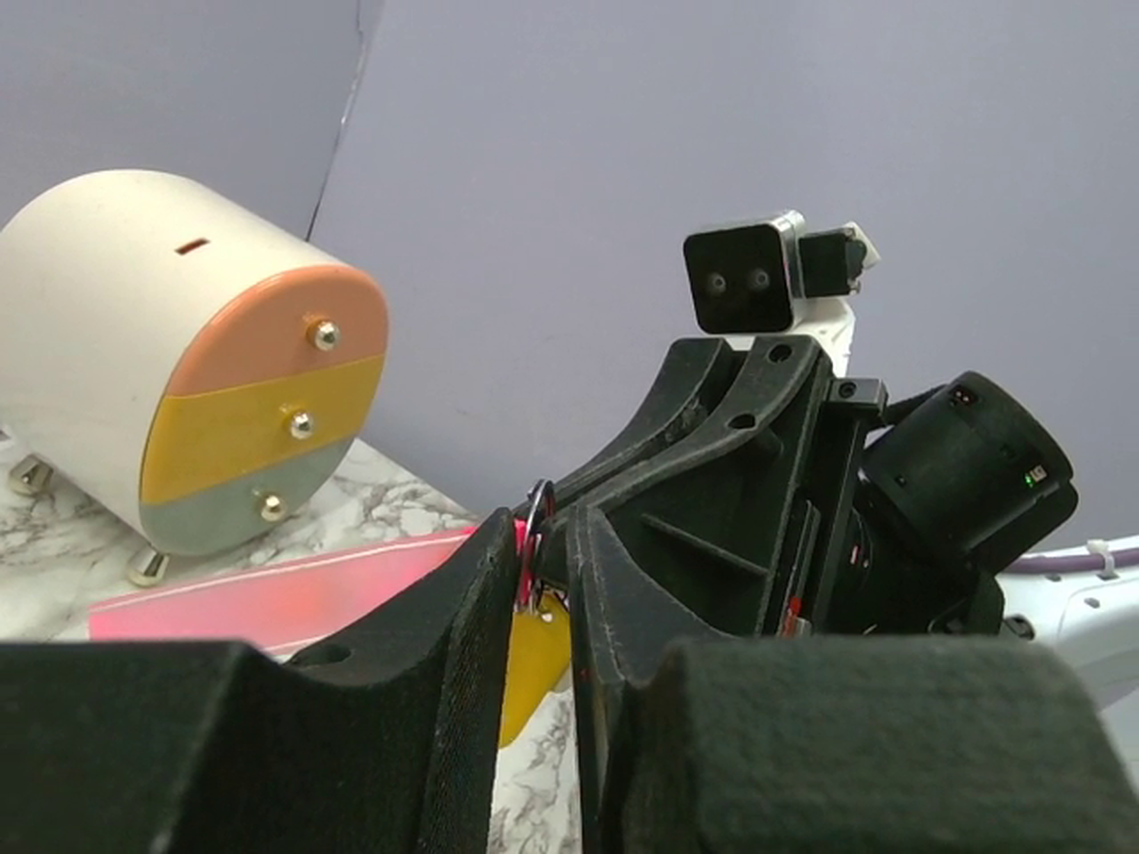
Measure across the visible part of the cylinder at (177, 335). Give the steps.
Actual span: about 22.5 cm
Edge pixels: (91, 495), (245, 210)
Apparent span = sqrt((245 - 91)^2 + (495 - 210)^2) = 324 px
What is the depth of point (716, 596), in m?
0.198
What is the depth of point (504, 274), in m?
0.752
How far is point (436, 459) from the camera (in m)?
0.835
